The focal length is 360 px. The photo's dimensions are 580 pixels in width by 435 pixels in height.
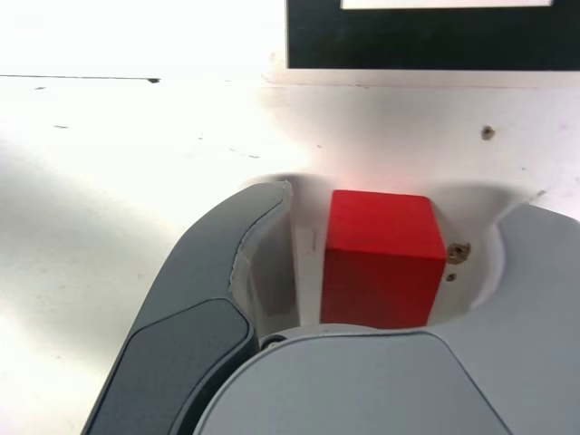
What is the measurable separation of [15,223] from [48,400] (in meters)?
0.203

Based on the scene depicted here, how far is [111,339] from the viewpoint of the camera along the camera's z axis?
237 millimetres

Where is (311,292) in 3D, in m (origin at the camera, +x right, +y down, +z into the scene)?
(0.012, 0.038, 0.183)

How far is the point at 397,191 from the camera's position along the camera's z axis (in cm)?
14.4

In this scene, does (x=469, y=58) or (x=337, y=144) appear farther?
(x=337, y=144)

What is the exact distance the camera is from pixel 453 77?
118 mm

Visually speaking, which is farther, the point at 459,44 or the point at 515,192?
the point at 515,192

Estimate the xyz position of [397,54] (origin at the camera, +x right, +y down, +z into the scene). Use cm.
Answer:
(3.7, -5.4, 11.7)

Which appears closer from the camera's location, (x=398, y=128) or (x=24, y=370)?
(x=398, y=128)

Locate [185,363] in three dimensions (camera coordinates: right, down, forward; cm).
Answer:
(-1.9, 2.7, 6.5)

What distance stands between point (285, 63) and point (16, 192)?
0.153m

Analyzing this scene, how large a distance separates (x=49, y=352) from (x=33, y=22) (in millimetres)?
230

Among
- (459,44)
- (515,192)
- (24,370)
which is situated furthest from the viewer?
(24,370)

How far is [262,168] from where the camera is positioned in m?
0.148

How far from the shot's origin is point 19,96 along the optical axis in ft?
0.485

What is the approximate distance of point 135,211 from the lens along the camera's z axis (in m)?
0.172

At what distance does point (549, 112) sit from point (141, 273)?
7.79 inches

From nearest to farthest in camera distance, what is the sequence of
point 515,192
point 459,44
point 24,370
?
point 459,44, point 515,192, point 24,370

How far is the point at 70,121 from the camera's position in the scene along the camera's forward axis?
5.92 inches

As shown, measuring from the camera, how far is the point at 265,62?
0.125 metres

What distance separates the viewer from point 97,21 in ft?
0.414

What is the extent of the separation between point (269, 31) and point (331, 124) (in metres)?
0.039

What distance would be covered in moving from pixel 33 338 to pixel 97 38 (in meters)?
0.227
